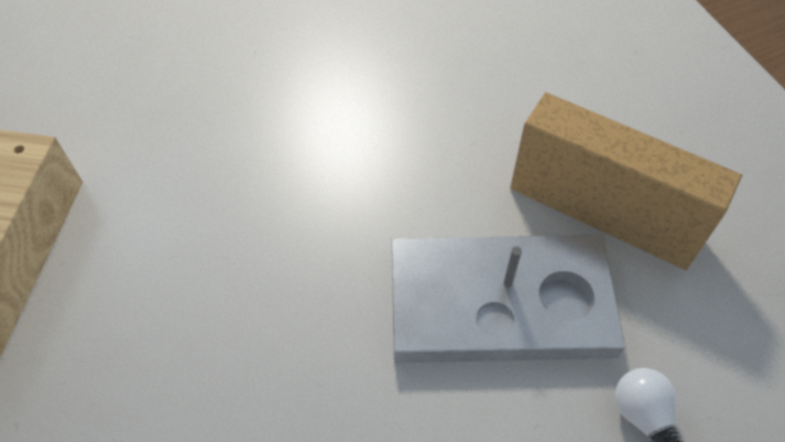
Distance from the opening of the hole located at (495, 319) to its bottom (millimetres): 3 mm
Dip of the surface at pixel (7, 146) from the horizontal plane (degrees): 0°
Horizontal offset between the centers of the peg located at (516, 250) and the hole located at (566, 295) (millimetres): 27 mm
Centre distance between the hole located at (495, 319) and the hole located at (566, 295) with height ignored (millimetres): 35 mm
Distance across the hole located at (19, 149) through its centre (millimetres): 5 mm
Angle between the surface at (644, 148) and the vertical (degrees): 90°
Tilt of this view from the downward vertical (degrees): 33°
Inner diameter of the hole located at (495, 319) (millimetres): 17 mm
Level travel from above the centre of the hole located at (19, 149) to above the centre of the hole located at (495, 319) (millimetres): 234 mm
